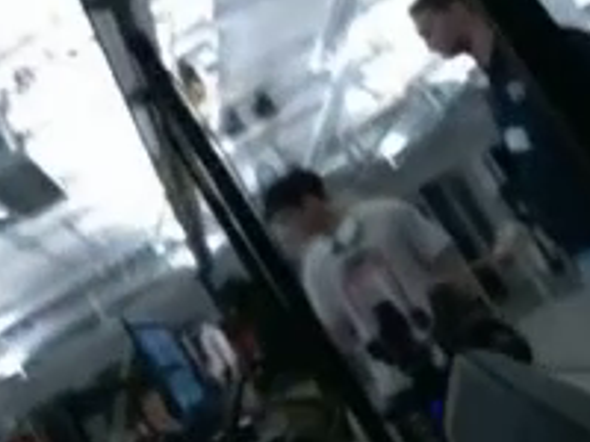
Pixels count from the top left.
Operator: Estimate, in the real 3D scene, the distance from the spot at 160,296 to the spot at 57,184. Round it.
Robot: 0.9m
Operator: Report the depth value at the spot at 81,331. Round it.
Robot: 5.2m
Operator: I'd like the distance from the camera to the spot at 169,275. Round it.
Robot: 5.3m
Operator: If I'm looking through this camera, how far away is the spot at 328,48? Round it.
Robot: 5.2m
Operator: Work out how far the spot at 84,134 is from the spot at 328,48. Round it.
Robot: 1.4m
Operator: Find the real distance, not the image one, between the spot at 169,275 and the spot at 81,331. Round it.
Robot: 0.6m
